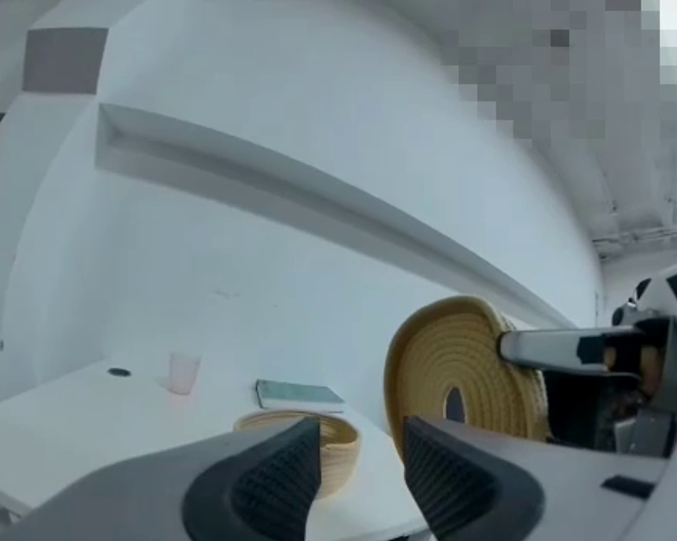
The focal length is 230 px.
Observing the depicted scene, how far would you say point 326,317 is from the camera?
0.85 metres

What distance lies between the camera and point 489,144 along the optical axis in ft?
4.29

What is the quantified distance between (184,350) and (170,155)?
657 millimetres

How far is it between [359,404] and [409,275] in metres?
0.60

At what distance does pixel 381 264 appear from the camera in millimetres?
985

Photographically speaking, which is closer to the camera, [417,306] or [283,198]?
[283,198]

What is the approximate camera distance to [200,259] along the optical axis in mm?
709

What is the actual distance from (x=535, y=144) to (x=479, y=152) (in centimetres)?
150.0

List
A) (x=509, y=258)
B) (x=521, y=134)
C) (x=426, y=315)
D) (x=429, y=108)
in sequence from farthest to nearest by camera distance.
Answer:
1. (x=521, y=134)
2. (x=509, y=258)
3. (x=429, y=108)
4. (x=426, y=315)

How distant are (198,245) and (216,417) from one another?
0.52m

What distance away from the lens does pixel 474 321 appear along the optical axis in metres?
0.18

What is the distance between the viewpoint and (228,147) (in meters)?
0.70

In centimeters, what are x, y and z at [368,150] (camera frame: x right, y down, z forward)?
(10.8, -45.8, 84.7)

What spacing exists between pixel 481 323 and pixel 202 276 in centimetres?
76.6

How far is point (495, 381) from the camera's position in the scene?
0.16 metres

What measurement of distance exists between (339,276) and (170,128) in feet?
2.54

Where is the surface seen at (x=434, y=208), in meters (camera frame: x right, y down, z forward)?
(0.405, -0.274, 0.949)

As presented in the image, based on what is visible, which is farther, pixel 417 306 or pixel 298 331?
pixel 417 306

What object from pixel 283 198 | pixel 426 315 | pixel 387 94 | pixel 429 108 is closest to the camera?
pixel 426 315

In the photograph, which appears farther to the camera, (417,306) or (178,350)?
(417,306)

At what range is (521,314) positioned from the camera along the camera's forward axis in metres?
1.45

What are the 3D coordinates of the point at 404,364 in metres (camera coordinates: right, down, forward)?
(0.071, 0.101, 0.234)

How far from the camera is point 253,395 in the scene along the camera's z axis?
0.64 m
